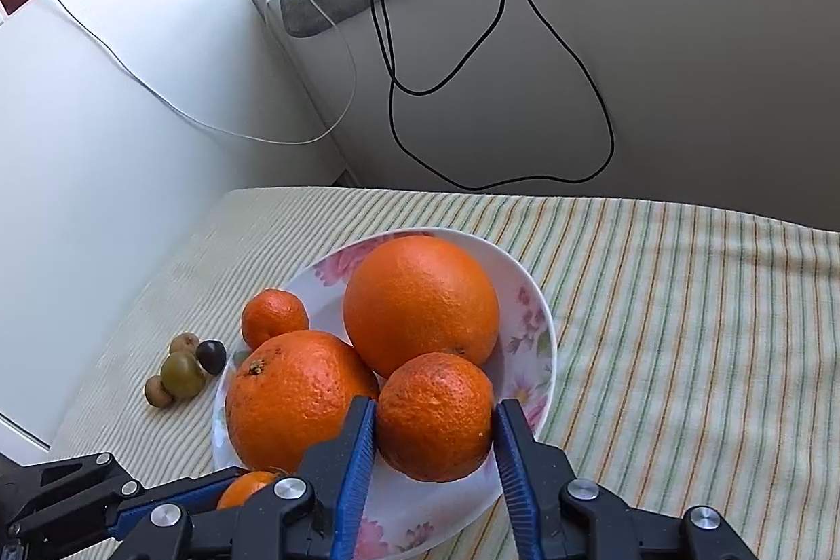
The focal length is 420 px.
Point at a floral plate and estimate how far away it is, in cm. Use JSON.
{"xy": [536, 310], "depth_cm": 16.6}
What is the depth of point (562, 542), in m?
0.066
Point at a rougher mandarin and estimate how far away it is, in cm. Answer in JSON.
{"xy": [434, 415], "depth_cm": 10.4}
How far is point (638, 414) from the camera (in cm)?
15.1
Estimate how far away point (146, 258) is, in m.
0.423
